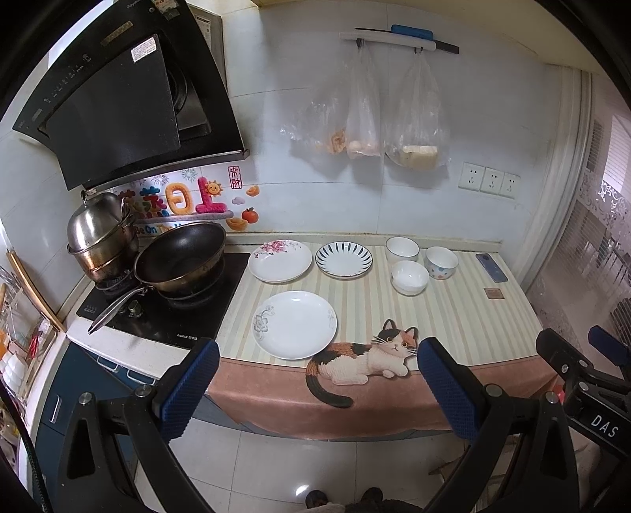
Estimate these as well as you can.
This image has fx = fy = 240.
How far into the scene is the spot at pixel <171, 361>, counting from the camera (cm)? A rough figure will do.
About 51 cm.
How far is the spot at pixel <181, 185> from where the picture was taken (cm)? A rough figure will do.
It's 75 cm away.
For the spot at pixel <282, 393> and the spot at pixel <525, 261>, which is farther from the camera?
My answer is the spot at pixel <525, 261>.
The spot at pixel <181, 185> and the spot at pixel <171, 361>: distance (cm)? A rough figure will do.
About 60 cm, straight-line.
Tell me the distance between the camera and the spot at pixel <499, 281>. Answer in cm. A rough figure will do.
68 cm.
